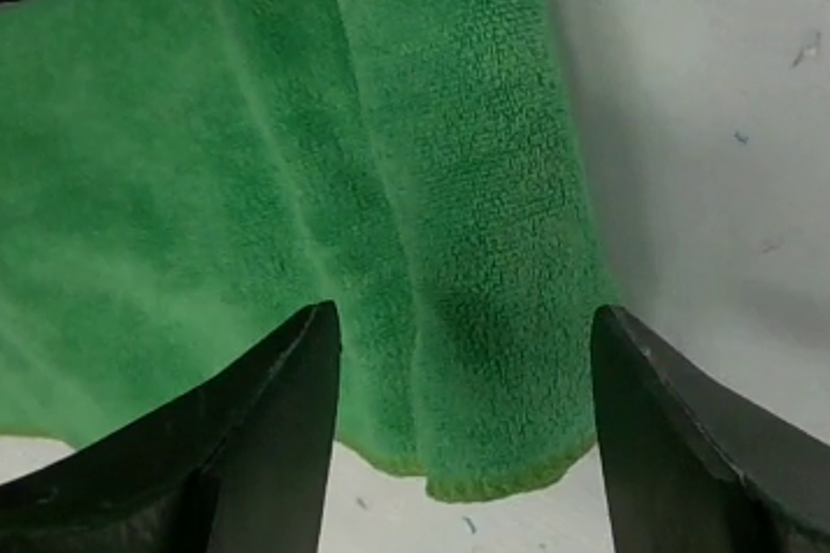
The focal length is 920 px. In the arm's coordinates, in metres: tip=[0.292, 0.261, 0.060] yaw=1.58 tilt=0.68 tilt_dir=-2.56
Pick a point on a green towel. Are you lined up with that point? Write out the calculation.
Green towel: pixel (77, 194)
Spot straight below the gripper: (510, 280)
Gap right in the picture ≈ -0.121 m
Gap up in the picture ≈ -0.003 m
Picture right, in the arm's axes = (cos(yaw), sin(yaw)) = (cos(1.58), sin(1.58)) = (-0.009, 1.000)
Picture up, in the arm's axes = (-sin(yaw), cos(yaw)) = (-1.000, -0.009)
Move = gap right × picture right + gap up × picture up = -0.121 × (-0.009, 1.000) + (-0.003) × (-1.000, -0.009) = (0.004, -0.121) m
New position = tip + move = (0.292, 0.261) + (0.004, -0.121) = (0.296, 0.140) m
Distance to move = √(0.004² + (-0.121)²) = 0.121 m
Lined up (within 0.02 m)? 0.121 ≥ 0.02, so no
